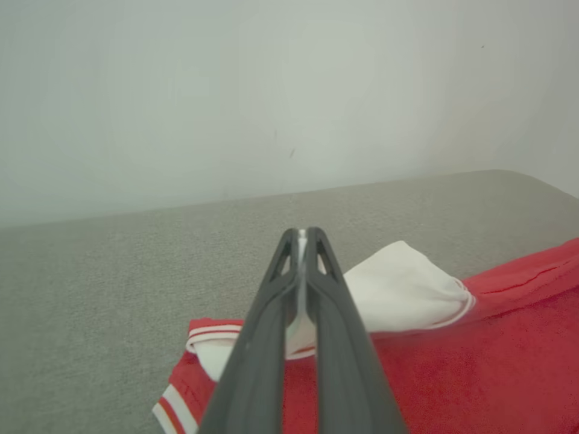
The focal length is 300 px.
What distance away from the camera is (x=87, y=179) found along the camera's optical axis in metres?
0.437

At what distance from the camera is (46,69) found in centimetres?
35.9

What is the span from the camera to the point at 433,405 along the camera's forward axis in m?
0.171

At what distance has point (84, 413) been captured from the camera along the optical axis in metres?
0.152

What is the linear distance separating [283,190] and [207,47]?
25.9 cm

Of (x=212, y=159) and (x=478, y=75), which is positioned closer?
(x=212, y=159)

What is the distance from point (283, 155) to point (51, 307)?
1.312ft

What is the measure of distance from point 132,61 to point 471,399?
494 millimetres

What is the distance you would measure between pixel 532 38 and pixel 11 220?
100.1 cm

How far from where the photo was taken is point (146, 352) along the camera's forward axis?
184 millimetres

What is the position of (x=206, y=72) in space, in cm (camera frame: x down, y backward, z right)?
(-20.1, -42.3, -11.4)

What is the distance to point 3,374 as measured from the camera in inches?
6.47

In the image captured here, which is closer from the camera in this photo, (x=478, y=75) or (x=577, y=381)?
(x=577, y=381)

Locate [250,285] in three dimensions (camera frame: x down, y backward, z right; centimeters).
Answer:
(5.7, -24.0, -3.1)

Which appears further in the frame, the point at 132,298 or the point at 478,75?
the point at 478,75

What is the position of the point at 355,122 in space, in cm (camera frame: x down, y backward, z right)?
(-17.4, -54.6, 12.3)

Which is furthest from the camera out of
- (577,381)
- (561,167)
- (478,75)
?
(561,167)

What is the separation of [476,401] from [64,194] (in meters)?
0.538

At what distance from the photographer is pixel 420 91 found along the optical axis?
0.562 meters

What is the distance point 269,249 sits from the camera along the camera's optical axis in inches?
11.20

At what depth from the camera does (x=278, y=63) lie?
0.450 metres

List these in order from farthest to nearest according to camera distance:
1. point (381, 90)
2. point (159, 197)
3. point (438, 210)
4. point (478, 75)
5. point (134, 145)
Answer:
point (478, 75), point (381, 90), point (159, 197), point (134, 145), point (438, 210)

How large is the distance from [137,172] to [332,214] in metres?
0.309
